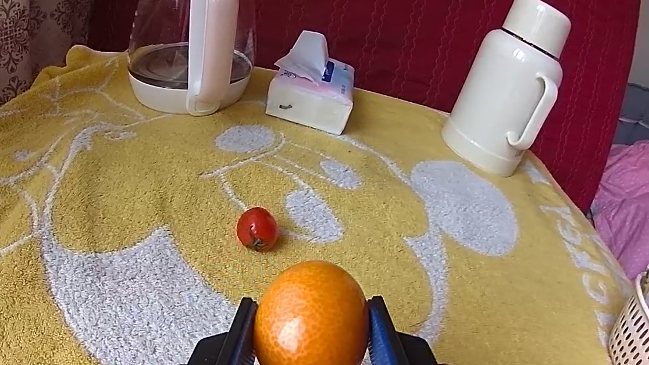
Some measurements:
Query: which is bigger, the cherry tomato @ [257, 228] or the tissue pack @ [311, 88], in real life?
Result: The tissue pack
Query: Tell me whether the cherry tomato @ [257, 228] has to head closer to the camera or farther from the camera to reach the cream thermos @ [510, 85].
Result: Farther
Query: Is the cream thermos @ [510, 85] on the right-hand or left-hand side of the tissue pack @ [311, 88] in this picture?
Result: Right
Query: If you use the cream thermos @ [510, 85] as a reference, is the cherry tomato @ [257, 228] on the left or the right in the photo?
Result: Left
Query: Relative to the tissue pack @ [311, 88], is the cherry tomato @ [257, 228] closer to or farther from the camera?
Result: Closer
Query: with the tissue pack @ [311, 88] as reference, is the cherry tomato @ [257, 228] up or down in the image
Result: Down
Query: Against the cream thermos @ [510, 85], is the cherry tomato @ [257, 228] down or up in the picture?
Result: Down
